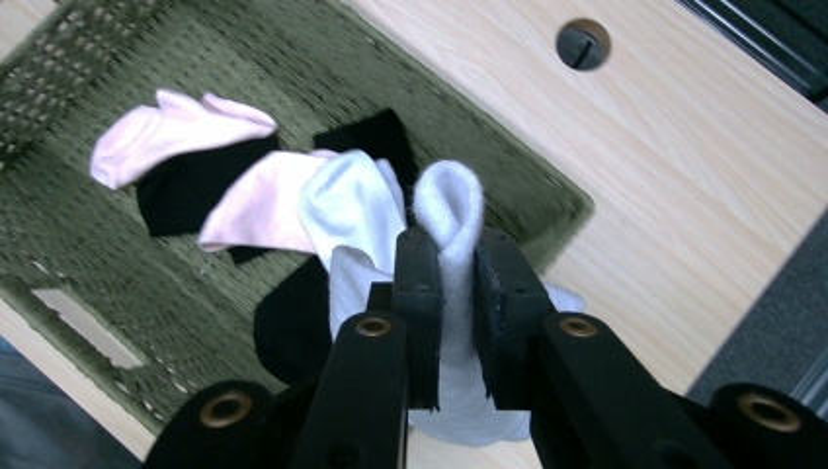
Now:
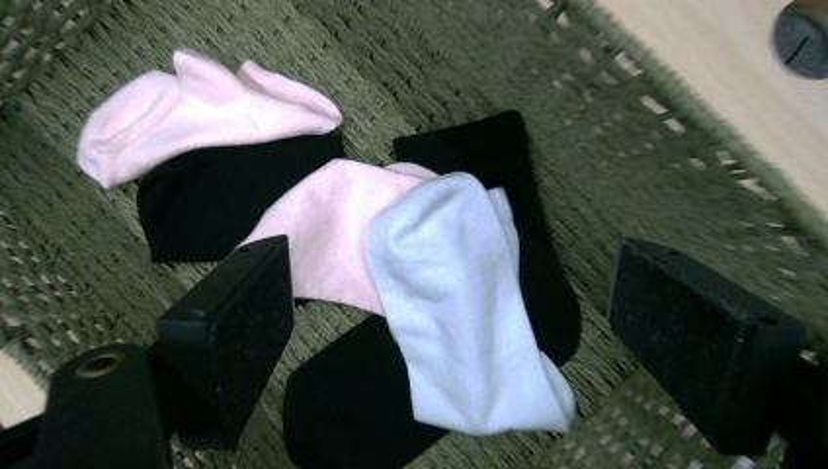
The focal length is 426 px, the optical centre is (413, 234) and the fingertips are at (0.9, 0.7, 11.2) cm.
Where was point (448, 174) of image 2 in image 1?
[346, 151]
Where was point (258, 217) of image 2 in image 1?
[223, 194]
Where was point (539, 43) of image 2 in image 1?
[379, 64]
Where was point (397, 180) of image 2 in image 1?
[315, 161]
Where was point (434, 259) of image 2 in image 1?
[341, 206]
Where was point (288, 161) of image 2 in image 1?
[241, 157]
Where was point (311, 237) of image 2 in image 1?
[261, 204]
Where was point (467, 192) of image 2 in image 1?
[360, 162]
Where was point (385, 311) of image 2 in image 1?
[316, 248]
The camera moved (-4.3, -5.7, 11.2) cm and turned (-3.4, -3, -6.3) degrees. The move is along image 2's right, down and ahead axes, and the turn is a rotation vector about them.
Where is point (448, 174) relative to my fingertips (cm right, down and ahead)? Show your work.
Same point in image 1: (346, 151)
Lens distortion: small
With the camera's turn undone = (346, 151) rotated by (3.4, 3, 6.3) degrees = (379, 119)
Shift in x = 379 - 448 = -69 px
Pixels from centre = 379 - 413 = -34 px
Depth = (focal length · move right - pixels from centre · move ahead) / shift = (426 · (-4.3) - (-34) · 11.2) / (-69) = (-1831.8 - (-380.8)) / (-69) = -1451 / (-69) = 21.0 cm
Right of the camera = (x - centre x) · depth / focal length = (448 - 413) · 21.0 / 426 = 1.7 cm
Down from the camera = (y - centre y) · depth / focal length = (174 - 234) · 21.0 / 426 = -3.0 cm
From the fingertips = (right, down, depth) - fingertips = (1.7, -3.0, 21.0) - (0.9, 0.7, 11.2) = (0.8, -3.7, 9.8) cm
Between the fingers? no
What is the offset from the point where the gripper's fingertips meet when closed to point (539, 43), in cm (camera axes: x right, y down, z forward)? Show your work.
Same point in image 1: (379, 64)
Lens distortion: small
With the camera's turn undone = (379, 64) rotated by (3.4, 3, 6.3) degrees = (421, 33)
Shift in x = 421 - 539 = -118 px
Pixels from centre = 421 - 413 = 8 px
Depth = (focal length · move right - pixels from centre · move ahead) / shift = (426 · (-4.3) - 8 · 11.2) / (-118) = (-1831.8 - 89.6) / (-118) = -1921.4 / (-118) = 16.3 cm
Right of the camera = (x - centre x) · depth / focal length = (539 - 413) · 16.3 / 426 = 4.8 cm
Down from the camera = (y - centre y) · depth / focal length = (43 - 234) · 16.3 / 426 = -7.3 cm
From the fingertips = (right, down, depth) - fingertips = (4.8, -7.3, 16.3) - (0.9, 0.7, 11.2) = (3.9, -8.0, 5.1) cm
Between the fingers? no
